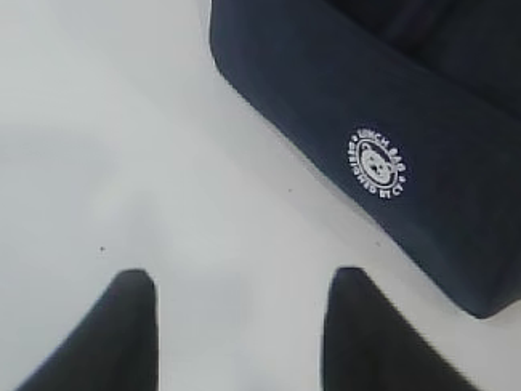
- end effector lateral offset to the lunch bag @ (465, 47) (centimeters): 9 right
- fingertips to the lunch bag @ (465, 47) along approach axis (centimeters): 20
